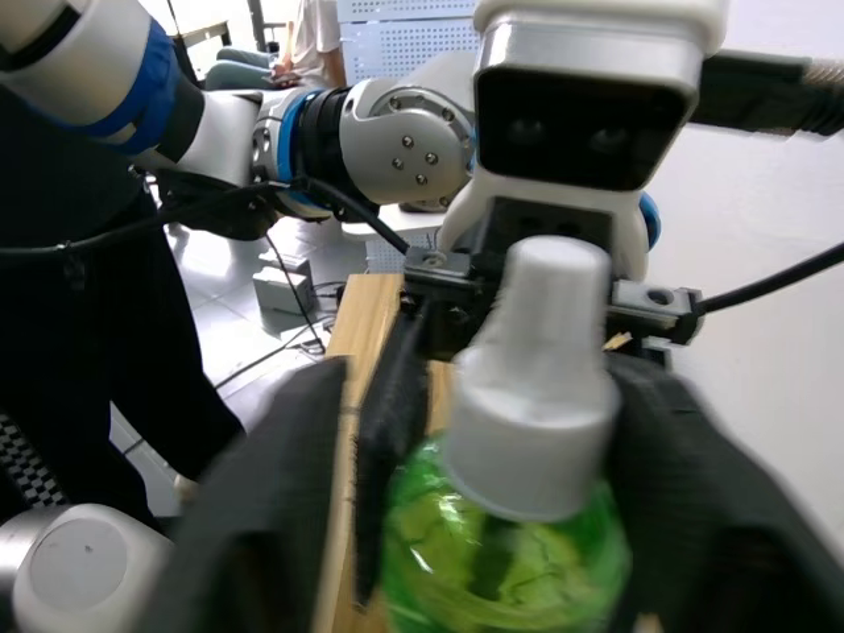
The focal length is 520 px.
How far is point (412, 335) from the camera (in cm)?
13.1
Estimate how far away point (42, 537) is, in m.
0.31
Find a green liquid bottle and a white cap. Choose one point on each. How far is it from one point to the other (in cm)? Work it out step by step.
Green liquid bottle: pixel (505, 534), depth: about 8.9 cm
White cap: pixel (537, 401), depth: about 7.9 cm
Difference across the image: about 2.5 cm
Depth difference = 8.9 - 7.9 = 1.0 cm
Distance = sqrt(difference across the image^2 + depth difference^2) = sqrt(2.5^2 + 1.0^2) = 2.7 cm
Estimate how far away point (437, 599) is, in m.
0.09
